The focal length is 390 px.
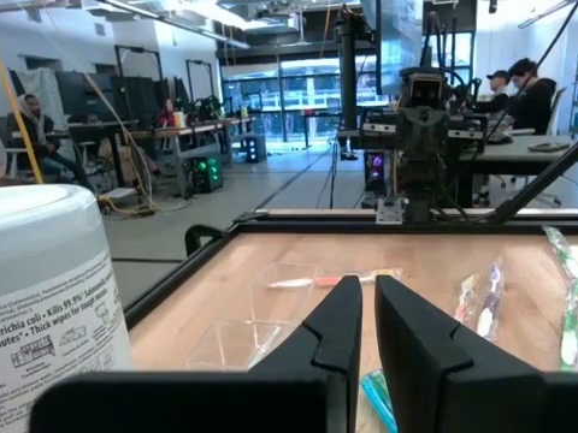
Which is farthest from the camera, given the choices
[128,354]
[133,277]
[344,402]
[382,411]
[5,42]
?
[5,42]

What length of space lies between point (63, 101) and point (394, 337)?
5012mm

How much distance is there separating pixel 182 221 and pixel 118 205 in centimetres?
108.2

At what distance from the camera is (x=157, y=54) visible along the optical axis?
18.031 ft

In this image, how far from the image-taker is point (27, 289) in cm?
18.2

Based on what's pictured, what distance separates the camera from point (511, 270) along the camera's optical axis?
54.3cm

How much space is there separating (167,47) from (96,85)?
5.145ft

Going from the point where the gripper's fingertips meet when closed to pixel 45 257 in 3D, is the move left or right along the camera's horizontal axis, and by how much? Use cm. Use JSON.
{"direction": "left", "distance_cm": 13.1}

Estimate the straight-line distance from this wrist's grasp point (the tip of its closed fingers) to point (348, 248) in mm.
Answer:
586

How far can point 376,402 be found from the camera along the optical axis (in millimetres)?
324

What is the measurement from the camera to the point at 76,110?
4.45 m

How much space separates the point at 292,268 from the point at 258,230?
7.95 inches

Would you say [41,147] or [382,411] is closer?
[382,411]

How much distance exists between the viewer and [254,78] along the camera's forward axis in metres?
5.57

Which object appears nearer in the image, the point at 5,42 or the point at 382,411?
the point at 382,411

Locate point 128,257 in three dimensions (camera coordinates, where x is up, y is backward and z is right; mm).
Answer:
(-317, -3097, -1216)

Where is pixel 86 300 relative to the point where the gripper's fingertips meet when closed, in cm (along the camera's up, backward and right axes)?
(-2.2, -10.0, -12.3)

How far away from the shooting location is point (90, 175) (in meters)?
4.91

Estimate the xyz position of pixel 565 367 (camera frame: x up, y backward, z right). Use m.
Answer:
(-0.141, -0.334, 0.257)

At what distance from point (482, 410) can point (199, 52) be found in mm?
6306

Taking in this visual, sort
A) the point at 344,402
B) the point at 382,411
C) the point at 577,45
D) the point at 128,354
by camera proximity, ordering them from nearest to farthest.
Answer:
the point at 344,402
the point at 128,354
the point at 382,411
the point at 577,45

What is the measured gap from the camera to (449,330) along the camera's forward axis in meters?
0.07

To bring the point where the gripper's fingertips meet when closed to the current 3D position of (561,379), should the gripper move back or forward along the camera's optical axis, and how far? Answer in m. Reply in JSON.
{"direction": "back", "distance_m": 0.075}

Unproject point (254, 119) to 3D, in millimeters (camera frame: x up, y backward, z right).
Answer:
(1374, -5620, -473)

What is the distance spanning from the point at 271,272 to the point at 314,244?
13.1 centimetres

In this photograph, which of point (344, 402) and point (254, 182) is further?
point (254, 182)

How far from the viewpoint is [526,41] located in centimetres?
448.7
